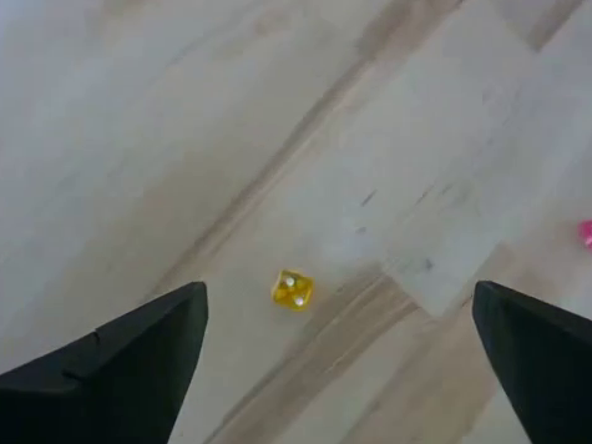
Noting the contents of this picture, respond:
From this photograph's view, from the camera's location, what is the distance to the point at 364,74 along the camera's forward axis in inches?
6.94

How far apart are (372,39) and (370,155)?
0.170ft

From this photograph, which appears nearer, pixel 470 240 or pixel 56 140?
pixel 56 140

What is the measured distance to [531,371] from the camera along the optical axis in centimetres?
8.3

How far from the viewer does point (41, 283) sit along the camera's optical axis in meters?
0.155

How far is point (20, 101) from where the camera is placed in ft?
0.516

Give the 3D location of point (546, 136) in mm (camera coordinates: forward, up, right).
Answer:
(187, 40, 119)

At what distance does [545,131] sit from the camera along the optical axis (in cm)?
18.7

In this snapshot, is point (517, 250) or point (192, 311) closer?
point (192, 311)

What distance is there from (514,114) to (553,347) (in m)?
0.142

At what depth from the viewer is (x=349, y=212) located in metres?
0.173

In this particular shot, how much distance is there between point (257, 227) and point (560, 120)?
152 mm

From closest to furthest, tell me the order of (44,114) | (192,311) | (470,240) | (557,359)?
(557,359) → (192,311) → (44,114) → (470,240)

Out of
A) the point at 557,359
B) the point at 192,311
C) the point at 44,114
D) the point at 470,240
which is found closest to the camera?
the point at 557,359

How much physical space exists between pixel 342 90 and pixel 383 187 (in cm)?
4.6

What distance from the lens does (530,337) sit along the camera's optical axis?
0.271ft

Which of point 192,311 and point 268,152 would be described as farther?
point 268,152

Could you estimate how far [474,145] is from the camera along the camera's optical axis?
18.2 cm

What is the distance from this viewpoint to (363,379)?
0.559 feet

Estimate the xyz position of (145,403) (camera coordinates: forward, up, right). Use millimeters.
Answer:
(74, -33, -28)

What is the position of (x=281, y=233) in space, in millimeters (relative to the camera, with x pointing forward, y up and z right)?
(168, -5, -6)

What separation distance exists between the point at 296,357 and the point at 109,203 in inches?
3.83

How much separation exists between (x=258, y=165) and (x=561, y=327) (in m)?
0.122
